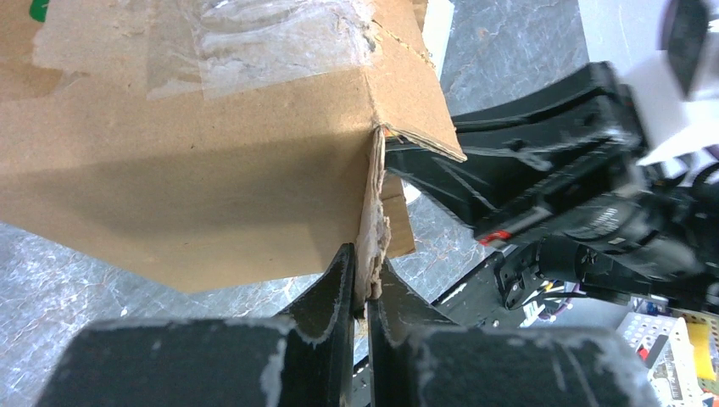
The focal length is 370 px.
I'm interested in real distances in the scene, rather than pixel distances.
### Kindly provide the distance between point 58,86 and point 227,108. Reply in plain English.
Around 5.1 cm, point to point.

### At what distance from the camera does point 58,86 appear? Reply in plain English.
That's 10.6 cm.

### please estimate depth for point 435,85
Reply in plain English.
I'd estimate 14.8 cm.

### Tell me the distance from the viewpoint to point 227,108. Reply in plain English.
That's 10.6 cm.

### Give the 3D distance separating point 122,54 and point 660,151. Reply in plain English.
roughly 21.3 cm

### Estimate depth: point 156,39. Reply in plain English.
Maybe 11.2 cm.

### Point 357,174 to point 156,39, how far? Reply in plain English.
Somewhere around 7.5 cm.

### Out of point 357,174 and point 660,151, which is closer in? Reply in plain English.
point 357,174

